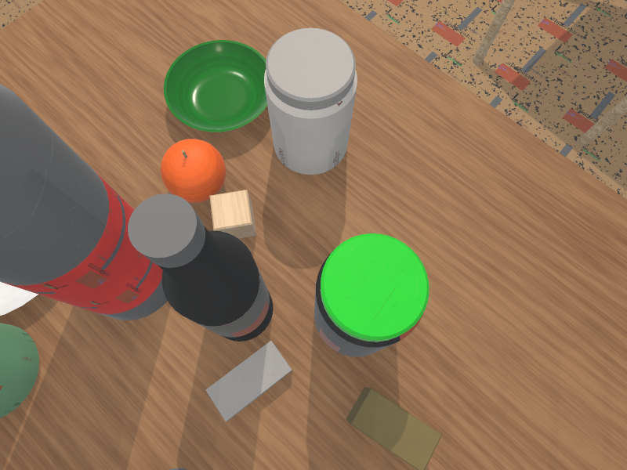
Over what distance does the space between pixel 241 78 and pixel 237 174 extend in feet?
0.384

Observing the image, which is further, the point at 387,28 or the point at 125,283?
the point at 387,28

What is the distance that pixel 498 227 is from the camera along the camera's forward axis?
0.438 metres

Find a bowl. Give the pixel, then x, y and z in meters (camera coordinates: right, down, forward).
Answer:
(216, 86), at (-0.108, -0.166, 0.485)

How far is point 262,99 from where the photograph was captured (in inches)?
18.44

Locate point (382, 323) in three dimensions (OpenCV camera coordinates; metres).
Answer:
(0.043, 0.055, 0.270)

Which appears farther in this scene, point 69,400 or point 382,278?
point 69,400

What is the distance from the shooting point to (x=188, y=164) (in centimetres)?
39.5

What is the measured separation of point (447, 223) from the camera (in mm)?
439

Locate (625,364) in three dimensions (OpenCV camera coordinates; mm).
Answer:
(284, 118, 396)

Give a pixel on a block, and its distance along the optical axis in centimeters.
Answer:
[248, 381], 37.3 centimeters

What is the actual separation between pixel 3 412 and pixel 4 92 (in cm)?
29.2

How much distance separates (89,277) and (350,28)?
1.336ft

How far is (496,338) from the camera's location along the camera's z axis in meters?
0.402

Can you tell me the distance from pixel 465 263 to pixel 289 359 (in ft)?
0.633

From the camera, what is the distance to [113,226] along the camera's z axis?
280 millimetres

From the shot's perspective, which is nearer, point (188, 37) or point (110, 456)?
point (110, 456)

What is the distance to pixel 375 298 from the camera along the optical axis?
0.904ft

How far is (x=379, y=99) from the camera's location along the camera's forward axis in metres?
0.486
